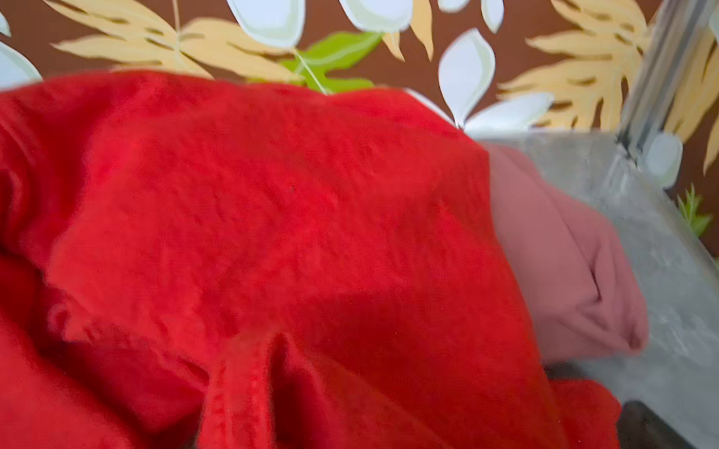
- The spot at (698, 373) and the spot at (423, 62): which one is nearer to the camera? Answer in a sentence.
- When the spot at (698, 373) and the spot at (423, 62) are compared by distance to the camera, the closer is the spot at (698, 373).
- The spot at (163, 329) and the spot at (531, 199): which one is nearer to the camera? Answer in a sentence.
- When the spot at (163, 329) and the spot at (531, 199) are compared by distance to the camera, the closer is the spot at (163, 329).
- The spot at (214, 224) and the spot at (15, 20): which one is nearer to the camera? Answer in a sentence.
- When the spot at (214, 224) and the spot at (15, 20) are compared by distance to the camera, the closer is the spot at (214, 224).
